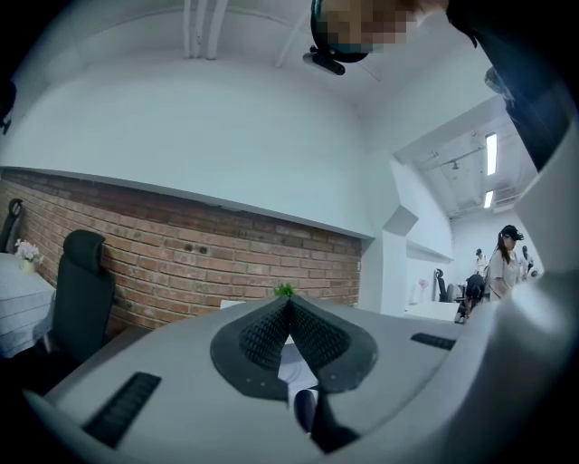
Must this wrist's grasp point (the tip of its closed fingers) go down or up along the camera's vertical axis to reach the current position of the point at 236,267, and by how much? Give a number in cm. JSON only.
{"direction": "down", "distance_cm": 13.1}

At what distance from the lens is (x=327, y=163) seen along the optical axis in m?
0.848

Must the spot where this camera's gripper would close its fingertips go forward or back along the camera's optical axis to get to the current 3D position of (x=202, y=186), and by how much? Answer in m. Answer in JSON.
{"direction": "forward", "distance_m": 0.406}

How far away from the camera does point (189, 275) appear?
0.543 m

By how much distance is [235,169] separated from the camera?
59.0cm

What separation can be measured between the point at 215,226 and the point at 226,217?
7.2cm

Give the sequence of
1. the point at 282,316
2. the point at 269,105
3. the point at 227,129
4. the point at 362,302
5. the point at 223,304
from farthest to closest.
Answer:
the point at 362,302 > the point at 269,105 > the point at 227,129 > the point at 223,304 > the point at 282,316

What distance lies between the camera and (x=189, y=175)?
0.497 metres

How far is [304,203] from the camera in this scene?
71.1cm

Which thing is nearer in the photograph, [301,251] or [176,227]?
[176,227]

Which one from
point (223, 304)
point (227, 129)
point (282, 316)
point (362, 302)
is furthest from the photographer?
point (362, 302)

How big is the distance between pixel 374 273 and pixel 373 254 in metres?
0.140

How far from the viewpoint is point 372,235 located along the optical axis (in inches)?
35.99

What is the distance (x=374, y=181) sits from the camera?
976 millimetres

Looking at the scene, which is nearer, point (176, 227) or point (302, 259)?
point (176, 227)

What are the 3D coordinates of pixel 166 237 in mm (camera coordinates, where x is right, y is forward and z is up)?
(-595, 523, -35)

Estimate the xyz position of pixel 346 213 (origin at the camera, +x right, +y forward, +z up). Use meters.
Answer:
(0.365, 0.834, 0.111)

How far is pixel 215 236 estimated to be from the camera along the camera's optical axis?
626 millimetres

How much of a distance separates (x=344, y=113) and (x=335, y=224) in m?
1.340

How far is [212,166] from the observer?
54.5cm

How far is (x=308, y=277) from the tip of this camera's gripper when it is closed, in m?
0.731

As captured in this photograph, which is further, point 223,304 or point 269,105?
point 269,105

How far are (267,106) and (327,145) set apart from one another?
0.508 meters

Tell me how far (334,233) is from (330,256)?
0.163 m

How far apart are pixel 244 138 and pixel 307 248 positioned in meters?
0.727

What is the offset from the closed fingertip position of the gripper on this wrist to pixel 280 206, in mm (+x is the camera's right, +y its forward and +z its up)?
(-52, 542, 172)

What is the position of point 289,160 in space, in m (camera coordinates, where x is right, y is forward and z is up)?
(0.000, 0.725, 0.396)
